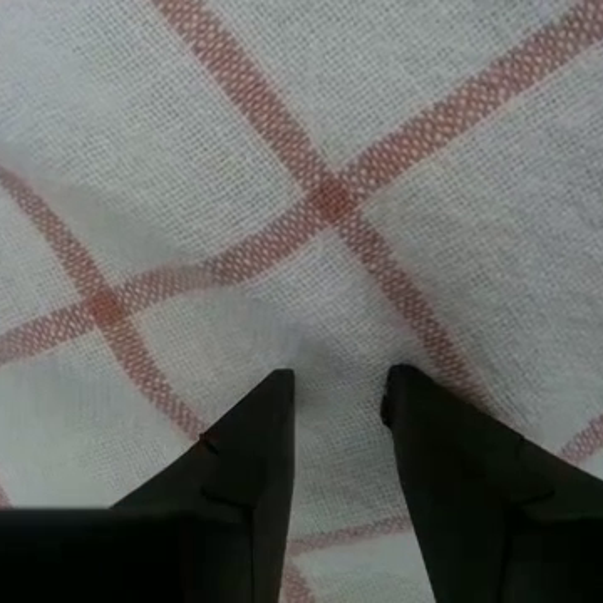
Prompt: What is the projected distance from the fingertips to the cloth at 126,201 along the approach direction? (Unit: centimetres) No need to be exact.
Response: 1 centimeter

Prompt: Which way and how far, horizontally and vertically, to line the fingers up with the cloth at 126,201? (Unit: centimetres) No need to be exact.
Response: 4 centimeters to the left; 4 centimeters up

